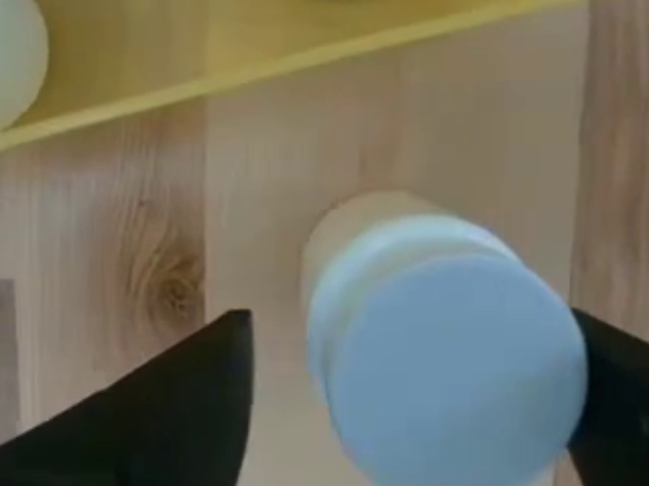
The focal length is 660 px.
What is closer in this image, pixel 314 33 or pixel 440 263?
pixel 440 263

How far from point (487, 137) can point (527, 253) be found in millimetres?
30

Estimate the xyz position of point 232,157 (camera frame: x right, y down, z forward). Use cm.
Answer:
(-2.1, -2.0, 15.1)

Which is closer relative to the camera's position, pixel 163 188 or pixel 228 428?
pixel 228 428

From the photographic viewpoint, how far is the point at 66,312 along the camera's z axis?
0.155 metres

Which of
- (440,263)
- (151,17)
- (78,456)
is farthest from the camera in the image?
(151,17)

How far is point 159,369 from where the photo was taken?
0.084 meters

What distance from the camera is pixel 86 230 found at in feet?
0.500

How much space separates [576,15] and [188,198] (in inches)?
3.93

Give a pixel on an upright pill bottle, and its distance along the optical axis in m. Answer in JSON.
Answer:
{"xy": [442, 350], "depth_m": 0.086}

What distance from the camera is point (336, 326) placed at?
0.296ft

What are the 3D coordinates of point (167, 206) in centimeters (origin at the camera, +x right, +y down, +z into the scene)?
(-3.6, -0.8, 15.2)

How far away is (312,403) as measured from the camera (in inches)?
6.34

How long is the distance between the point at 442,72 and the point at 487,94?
0.012 meters

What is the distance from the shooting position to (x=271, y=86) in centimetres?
14.9

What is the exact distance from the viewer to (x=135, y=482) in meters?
0.063

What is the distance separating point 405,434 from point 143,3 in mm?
110

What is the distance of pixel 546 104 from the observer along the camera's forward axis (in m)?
0.153
